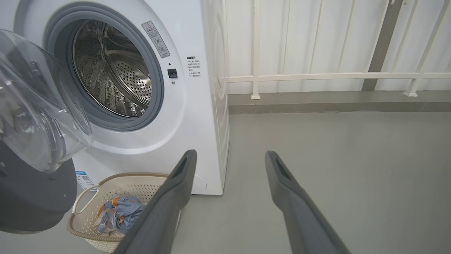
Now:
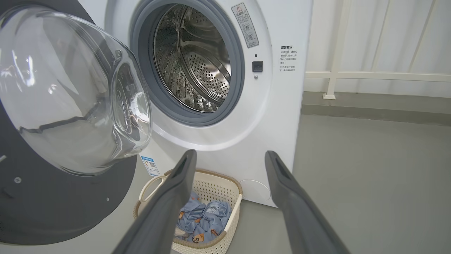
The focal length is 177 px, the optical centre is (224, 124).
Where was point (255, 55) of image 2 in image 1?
[169, 63]
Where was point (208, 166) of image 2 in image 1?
[144, 169]
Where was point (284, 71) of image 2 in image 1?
[193, 76]
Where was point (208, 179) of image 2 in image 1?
[146, 181]
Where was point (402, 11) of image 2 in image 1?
[301, 25]
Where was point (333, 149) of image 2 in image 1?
[259, 140]
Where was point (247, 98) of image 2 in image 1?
[169, 100]
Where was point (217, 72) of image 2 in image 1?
[148, 79]
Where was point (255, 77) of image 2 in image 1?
[173, 82]
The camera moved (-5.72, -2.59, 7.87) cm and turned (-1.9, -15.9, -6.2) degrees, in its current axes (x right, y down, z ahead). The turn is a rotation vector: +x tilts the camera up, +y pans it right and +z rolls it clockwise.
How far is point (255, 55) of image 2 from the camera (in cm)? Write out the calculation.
In image 1: (169, 63)
Lens distortion: small
With the camera's turn undone = (169, 63) rotated by (1.9, 15.9, 6.2) degrees = (226, 56)
Shift in x = 226 - 255 = -29 px
Pixels from centre = 226 - 224 = 2 px
Depth = (focal length * move right - pixels from centre * move ahead) / shift = (177 * (-5.72) - 2 * 7.87) / (-29) = (-1012.44 - 15.74) / (-29) = -1028.18 / (-29) = 35.5 cm
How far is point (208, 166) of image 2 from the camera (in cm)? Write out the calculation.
In image 1: (144, 169)
Lens distortion: small
With the camera's turn undone = (144, 169) rotated by (1.9, 15.9, 6.2) degrees = (194, 154)
Shift in x = 194 - 208 = -14 px
Pixels from centre = 194 - 224 = -30 px
Depth = (focal length * move right - pixels from centre * move ahead) / shift = (177 * (-5.72) - (-30) * 7.87) / (-14) = (-1012.44 - (-236.1)) / (-14) = -776.34 / (-14) = 55.5 cm
